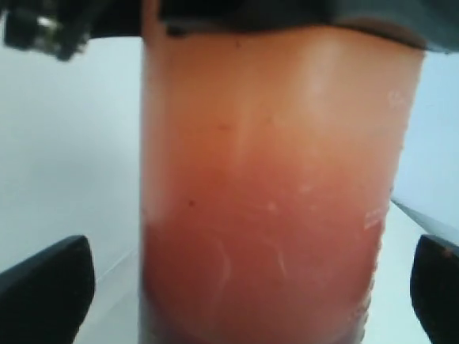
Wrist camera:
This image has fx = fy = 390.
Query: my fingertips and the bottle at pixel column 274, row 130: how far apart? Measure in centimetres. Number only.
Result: 6.2
